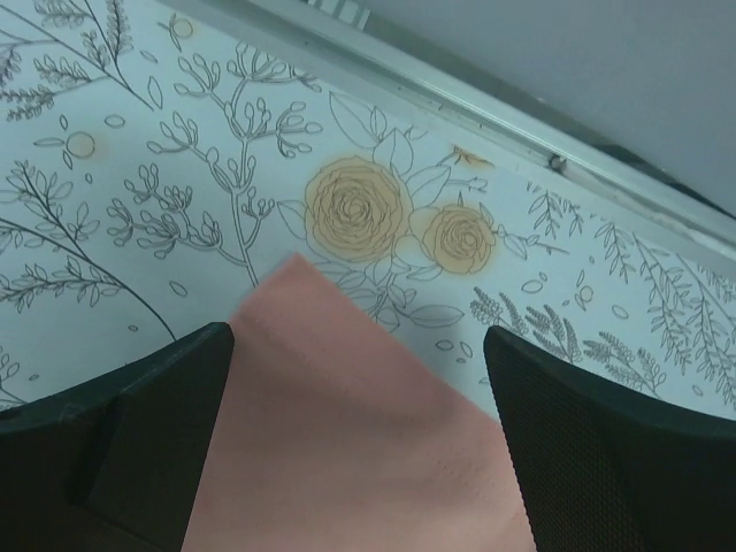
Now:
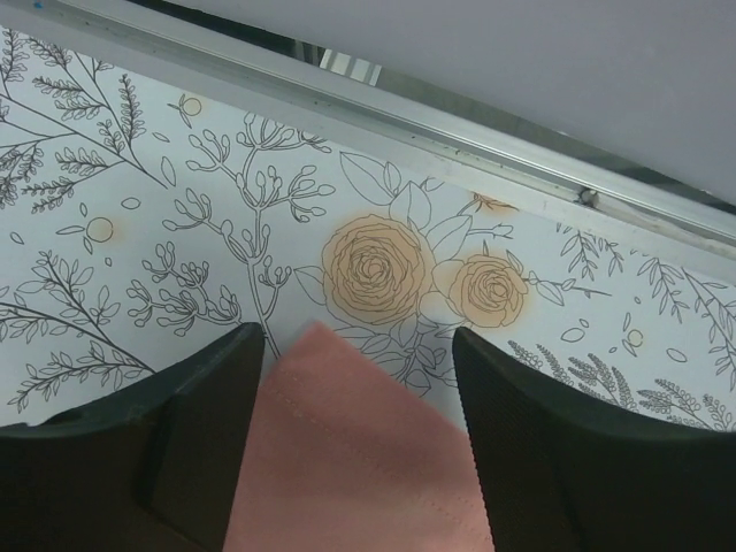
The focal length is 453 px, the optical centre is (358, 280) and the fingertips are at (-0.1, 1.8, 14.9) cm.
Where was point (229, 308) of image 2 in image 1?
[210, 235]
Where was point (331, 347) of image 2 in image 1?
[309, 281]
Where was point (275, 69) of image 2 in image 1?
[267, 3]
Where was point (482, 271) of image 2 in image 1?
[455, 221]
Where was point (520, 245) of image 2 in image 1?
[492, 199]
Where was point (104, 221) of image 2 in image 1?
[85, 136]
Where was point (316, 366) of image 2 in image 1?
[294, 297]
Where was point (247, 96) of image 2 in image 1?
[240, 25]
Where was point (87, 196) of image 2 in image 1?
[68, 108]
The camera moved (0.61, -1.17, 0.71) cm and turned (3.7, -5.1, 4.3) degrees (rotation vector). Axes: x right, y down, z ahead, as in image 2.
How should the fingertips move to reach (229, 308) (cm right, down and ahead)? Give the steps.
In image 1: (210, 235)
Lens distortion: small
Without the rotation = (210, 235) rotated by (-3.7, 5.1, -4.3) degrees = (252, 275)
Parallax in y = 275 - 308 = -33 px
Pixels from centre = 275 - 280 = -5 px
Depth = (focal length × move down - pixels from centre × move ahead) / parallax = (453 × (-1.17) - (-5) × 0.71) / (-33) = (-530.01 - (-3.55)) / (-33) = -526.46 / (-33) = 16.0 cm
Right of the camera = (x - centre x) × depth / focal length = (229 - 358) × 16.0 / 453 = -4.6 cm
Down from the camera = (y - centre y) × depth / focal length = (308 - 280) × 16.0 / 453 = 1.0 cm
From the fingertips = (right, down, depth) - fingertips = (-4.6, 1.0, 16.0) - (-0.1, 1.8, 14.9) = (-4.5, -0.8, 1.1) cm
Is that point where the fingertips would close? maybe
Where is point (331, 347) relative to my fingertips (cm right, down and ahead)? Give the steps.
In image 1: (309, 281)
Lens distortion: small
Without the rotation = (309, 281) rotated by (-3.7, 5.1, -4.3) degrees = (351, 312)
Parallax in y = 312 - 347 = -35 px
Pixels from centre = 312 - 280 = 32 px
Depth = (focal length × move down - pixels from centre × move ahead) / parallax = (453 × (-1.17) - 32 × 0.71) / (-35) = (-530.01 - 22.72) / (-35) = -552.73 / (-35) = 15.8 cm
Right of the camera = (x - centre x) × depth / focal length = (331 - 358) × 15.8 / 453 = -0.9 cm
Down from the camera = (y - centre y) × depth / focal length = (347 - 280) × 15.8 / 453 = 2.3 cm
From the fingertips = (right, down, depth) - fingertips = (-0.9, 2.3, 15.8) - (-0.1, 1.8, 14.9) = (-0.8, 0.5, 0.9) cm
Is that point where the fingertips would close? maybe
